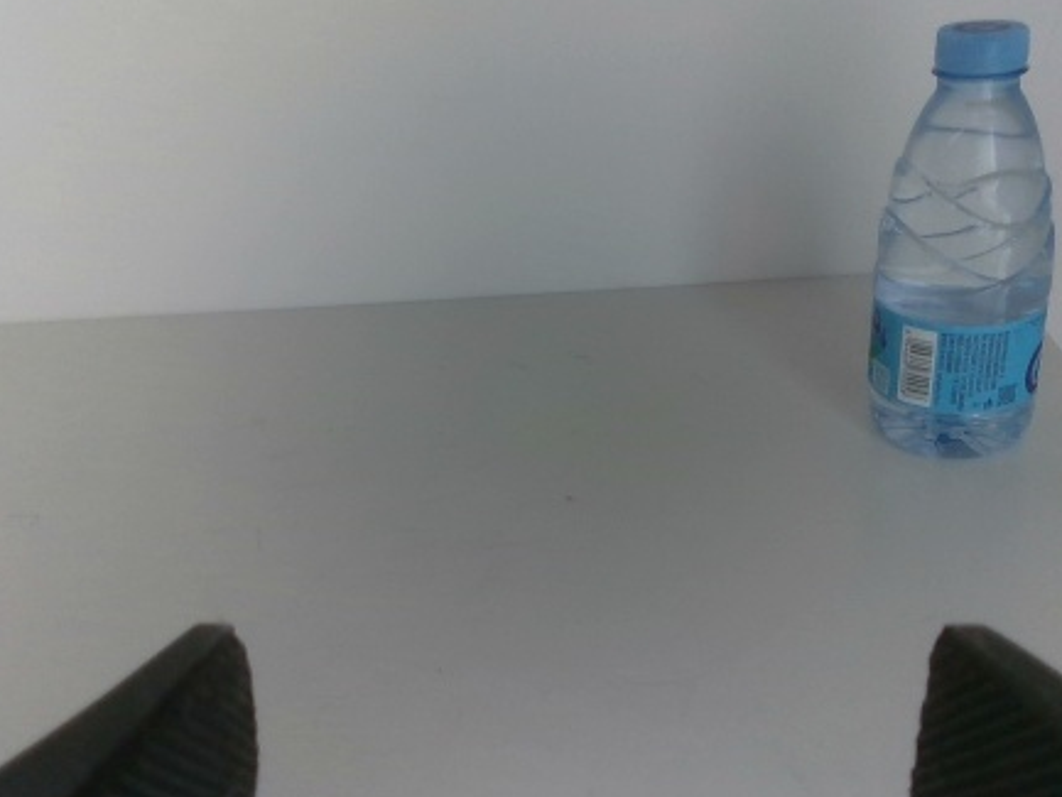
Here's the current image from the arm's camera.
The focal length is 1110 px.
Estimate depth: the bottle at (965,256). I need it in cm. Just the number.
40.5
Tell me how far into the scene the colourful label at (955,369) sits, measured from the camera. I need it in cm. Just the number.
41.8
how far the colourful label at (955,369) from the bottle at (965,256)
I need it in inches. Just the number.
1.7
